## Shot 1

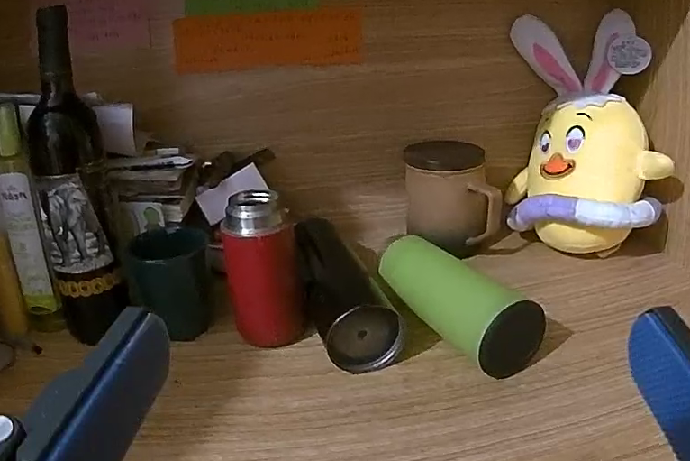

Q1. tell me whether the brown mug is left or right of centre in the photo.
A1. right

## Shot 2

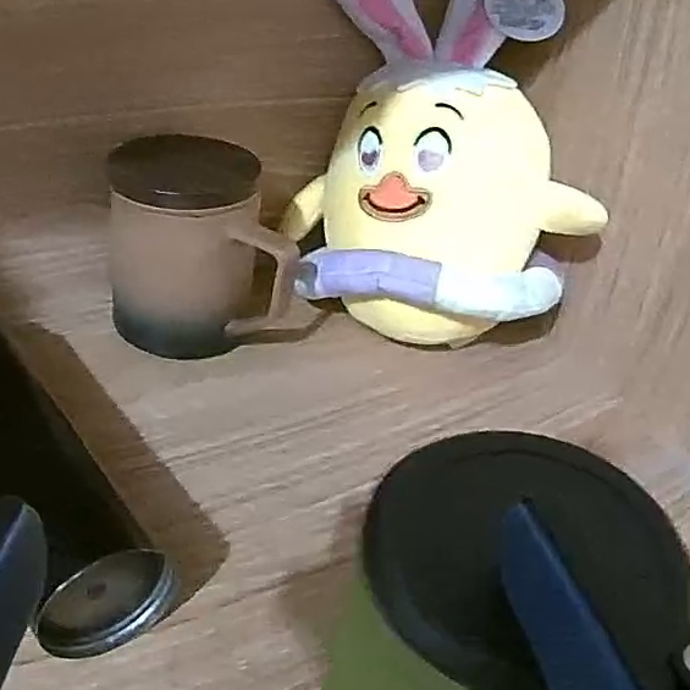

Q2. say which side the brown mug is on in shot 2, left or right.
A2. left

